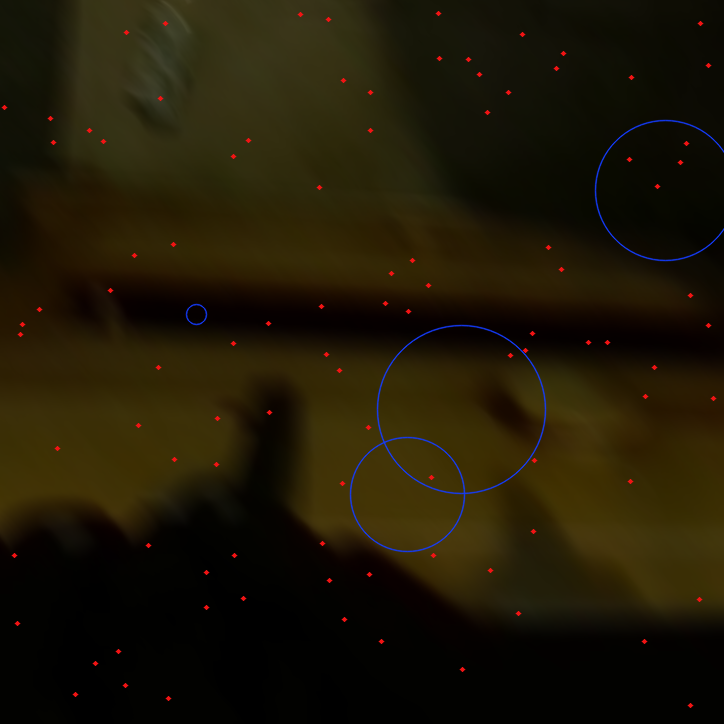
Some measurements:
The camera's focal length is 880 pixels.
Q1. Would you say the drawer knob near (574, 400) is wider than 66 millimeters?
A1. no

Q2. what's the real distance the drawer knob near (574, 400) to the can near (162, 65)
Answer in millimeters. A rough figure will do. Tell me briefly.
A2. Roughly 659 millimeters.

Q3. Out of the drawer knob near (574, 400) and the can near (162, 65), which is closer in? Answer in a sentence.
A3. Pretty sure it's the drawer knob.

